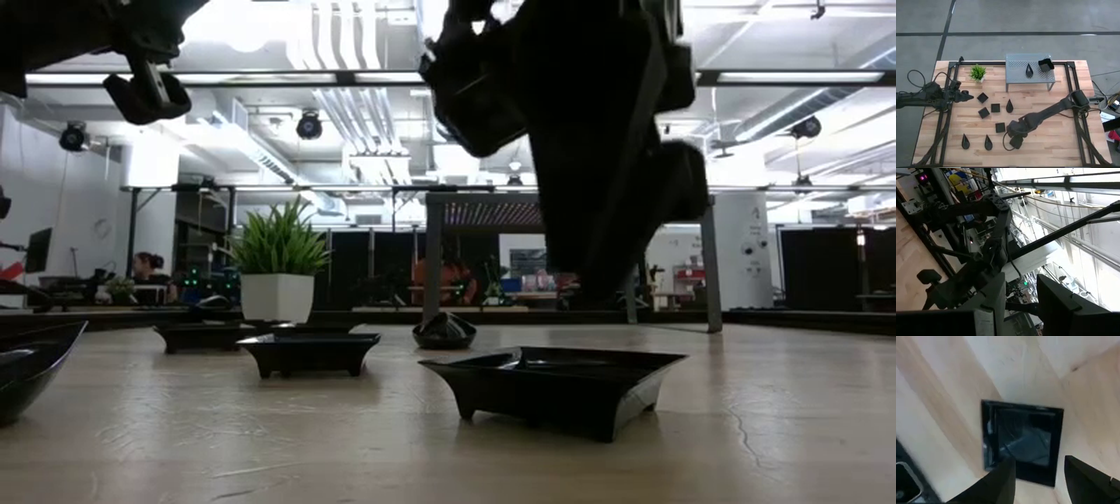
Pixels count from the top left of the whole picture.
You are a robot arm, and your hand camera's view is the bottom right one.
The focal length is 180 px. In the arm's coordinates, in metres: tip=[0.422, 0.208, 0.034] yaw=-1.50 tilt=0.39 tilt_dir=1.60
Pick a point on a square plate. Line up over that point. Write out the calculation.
Square plate: pixel (1023, 442)
Going straight down, the gripper lands at: (1057, 445)
Gap right in the image ≈ -0.027 m
Gap up in the image ≈ -0.002 m
Image right, in the arm's axes = (cos(yaw), sin(yaw)) = (cos(-1.50), sin(-1.50)) = (0.071, -0.997)
Image up, in the arm's axes = (-sin(yaw), cos(yaw)) = (0.997, 0.071)
Move = gap right × image right + gap up × image up = -0.027 × (0.071, -0.997) + (-0.002) × (0.997, 0.071) = (-0.004, 0.027) m
Goal = tip + move = (0.422, 0.208) + (-0.004, 0.027) = (0.418, 0.235) m
Length of the move = √((-0.004)² + 0.027²) = 0.027 m
Lined up before the move (within 0.02 m)? 0.027 ≥ 0.02, so no
